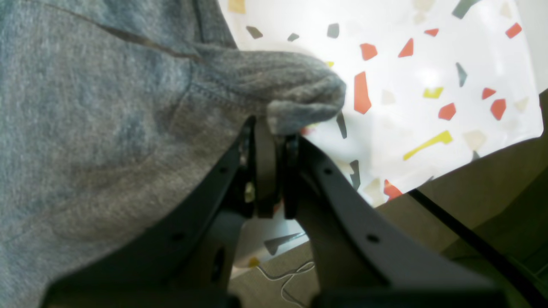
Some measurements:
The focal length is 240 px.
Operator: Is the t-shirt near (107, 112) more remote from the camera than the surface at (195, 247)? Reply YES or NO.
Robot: YES
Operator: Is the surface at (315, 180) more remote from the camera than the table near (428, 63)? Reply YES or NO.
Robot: NO
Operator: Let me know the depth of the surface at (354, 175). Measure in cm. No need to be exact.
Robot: ~13 centimeters
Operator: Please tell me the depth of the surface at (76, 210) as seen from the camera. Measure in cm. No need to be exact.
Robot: ~12 centimeters
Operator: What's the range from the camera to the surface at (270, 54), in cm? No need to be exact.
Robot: ~11 centimeters
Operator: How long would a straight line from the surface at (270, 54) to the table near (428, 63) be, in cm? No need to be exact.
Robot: ~8 centimeters
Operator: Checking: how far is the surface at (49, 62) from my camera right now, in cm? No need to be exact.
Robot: ~10 centimeters
